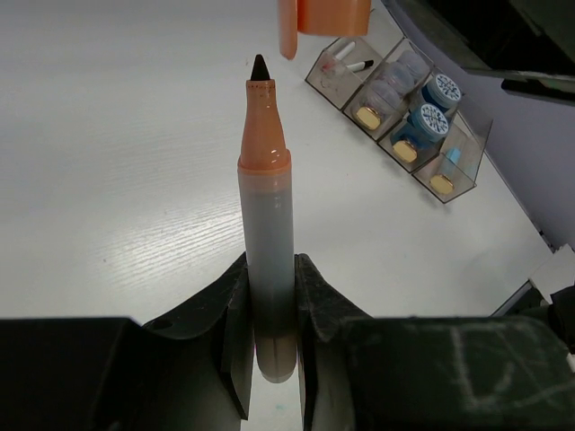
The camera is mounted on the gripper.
how far away is the surface at (252, 192) from the camera in this shot
A rough figure will do.
90 millimeters
For this photo, is the surface at (176, 224) or the surface at (521, 250) closer to the camera?
the surface at (176, 224)
Based on this photo, what's the distance between the surface at (176, 224) and the surface at (379, 26)? A rough figure will do.
633 millimeters
Estimate the distance from the camera to the surface at (379, 26). A rough figure will do.
738 millimeters
What's farther from the viewpoint: the surface at (3, 134) or the surface at (466, 346)?
the surface at (3, 134)
i need the depth for the surface at (272, 215)
A rough figure will do.
93 millimeters
